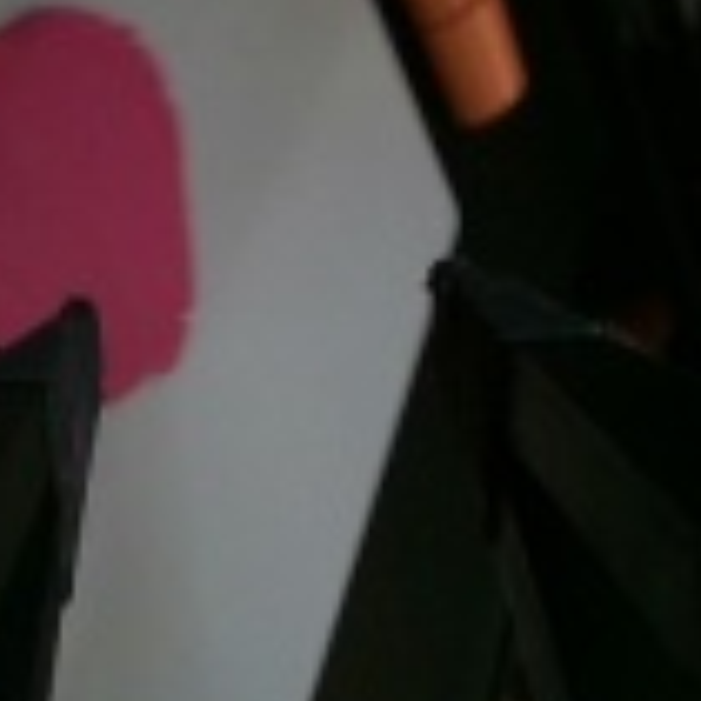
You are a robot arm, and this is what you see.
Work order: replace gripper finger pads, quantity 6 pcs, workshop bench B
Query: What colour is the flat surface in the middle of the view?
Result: The flat surface is light grey.
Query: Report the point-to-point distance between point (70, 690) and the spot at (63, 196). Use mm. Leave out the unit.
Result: 87
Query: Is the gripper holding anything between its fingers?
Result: Nothing that can be seen.
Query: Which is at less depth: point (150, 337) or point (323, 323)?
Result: point (150, 337)
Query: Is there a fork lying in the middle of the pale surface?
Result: No, there isn't.
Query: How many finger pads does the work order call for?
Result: 6 pcs
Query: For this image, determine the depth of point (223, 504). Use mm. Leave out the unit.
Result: 298
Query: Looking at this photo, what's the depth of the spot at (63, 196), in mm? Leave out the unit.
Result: 249
